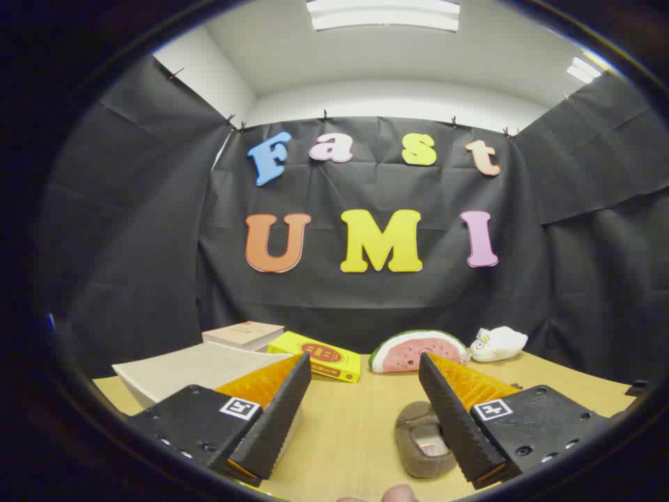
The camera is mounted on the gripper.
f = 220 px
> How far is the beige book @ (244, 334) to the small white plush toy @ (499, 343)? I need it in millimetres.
About 798 mm
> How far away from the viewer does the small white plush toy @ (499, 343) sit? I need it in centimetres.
About 49.3 cm
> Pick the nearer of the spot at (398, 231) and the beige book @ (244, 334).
The beige book @ (244, 334)
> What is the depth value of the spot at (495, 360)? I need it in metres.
About 0.498 m
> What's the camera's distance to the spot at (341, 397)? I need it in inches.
About 16.9 in
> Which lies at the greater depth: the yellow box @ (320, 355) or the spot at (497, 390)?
The yellow box @ (320, 355)
